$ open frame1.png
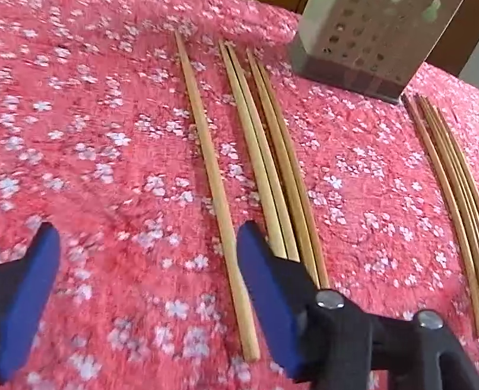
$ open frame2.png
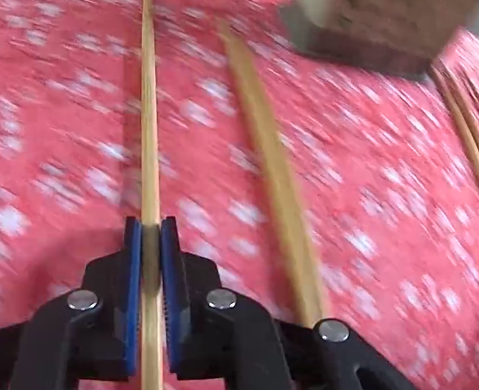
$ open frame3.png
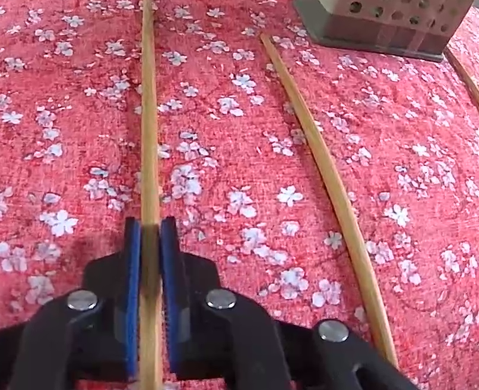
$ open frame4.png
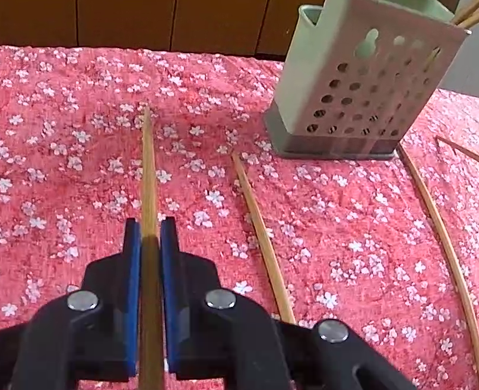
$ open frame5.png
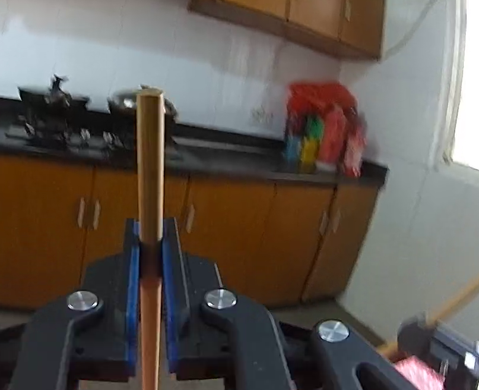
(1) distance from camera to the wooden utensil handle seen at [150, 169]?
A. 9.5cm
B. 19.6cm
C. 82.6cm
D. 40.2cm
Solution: A
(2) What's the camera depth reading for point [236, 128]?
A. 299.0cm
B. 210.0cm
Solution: B
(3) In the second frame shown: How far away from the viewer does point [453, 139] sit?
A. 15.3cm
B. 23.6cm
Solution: B
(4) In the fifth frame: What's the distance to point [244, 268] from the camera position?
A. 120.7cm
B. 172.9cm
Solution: B
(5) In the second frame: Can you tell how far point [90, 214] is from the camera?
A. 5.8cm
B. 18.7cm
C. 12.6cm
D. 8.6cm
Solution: C
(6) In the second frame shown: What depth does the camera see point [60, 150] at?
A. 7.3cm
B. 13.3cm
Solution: B
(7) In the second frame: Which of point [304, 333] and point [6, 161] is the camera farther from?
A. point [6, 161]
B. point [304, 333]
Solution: A
